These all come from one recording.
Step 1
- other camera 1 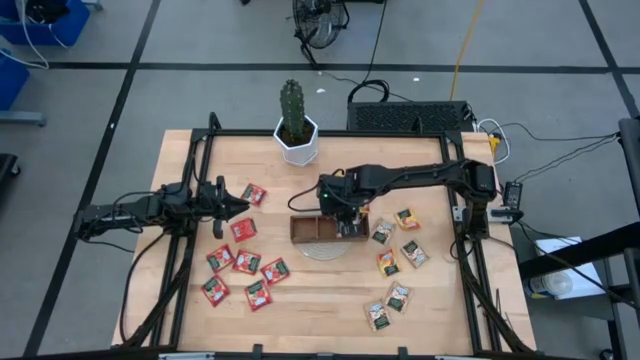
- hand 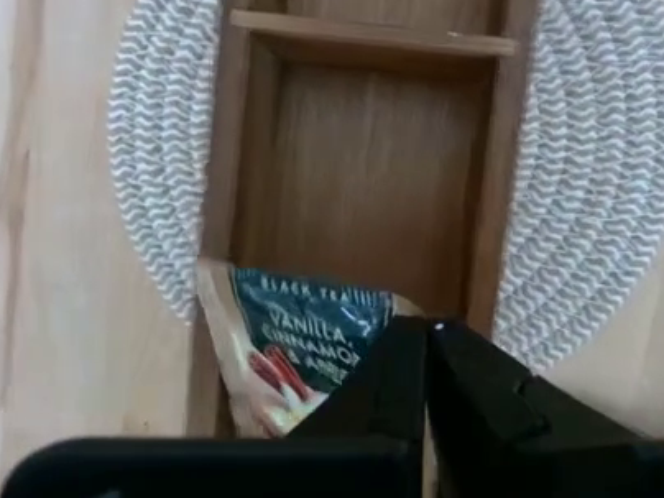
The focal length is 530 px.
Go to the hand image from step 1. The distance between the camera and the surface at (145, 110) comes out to 0.199 meters.
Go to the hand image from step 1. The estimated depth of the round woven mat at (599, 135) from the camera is 0.181 meters.
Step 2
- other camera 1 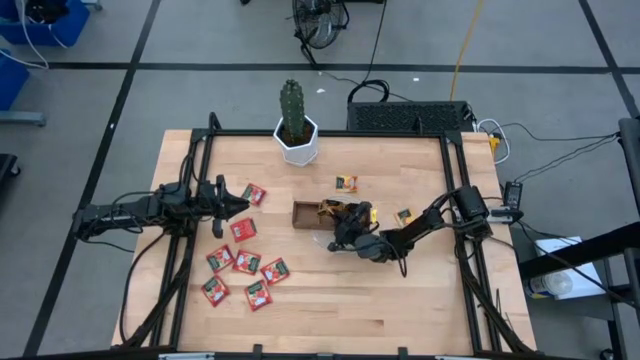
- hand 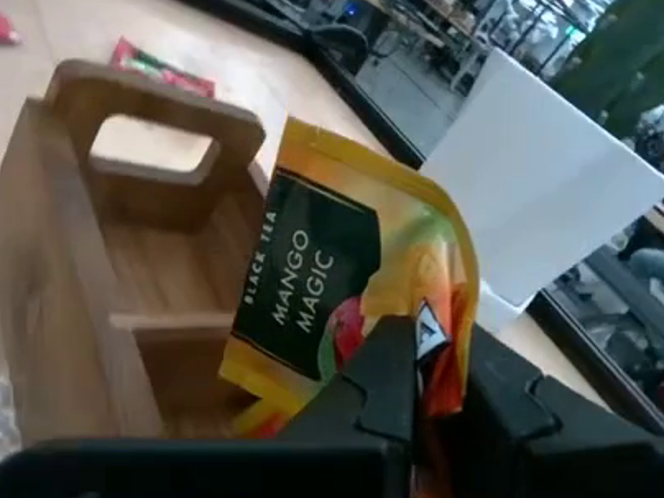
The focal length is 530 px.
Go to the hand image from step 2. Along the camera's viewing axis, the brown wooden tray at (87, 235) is 0.133 meters out.
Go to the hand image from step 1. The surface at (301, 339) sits 0.148 meters from the camera.
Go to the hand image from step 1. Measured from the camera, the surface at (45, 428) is 0.221 meters away.
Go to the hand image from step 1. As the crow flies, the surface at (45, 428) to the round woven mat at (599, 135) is 0.240 meters.
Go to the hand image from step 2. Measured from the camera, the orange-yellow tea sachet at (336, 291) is 0.111 meters away.
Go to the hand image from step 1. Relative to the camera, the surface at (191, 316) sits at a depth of 0.207 meters.
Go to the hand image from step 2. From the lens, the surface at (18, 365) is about 0.147 meters away.
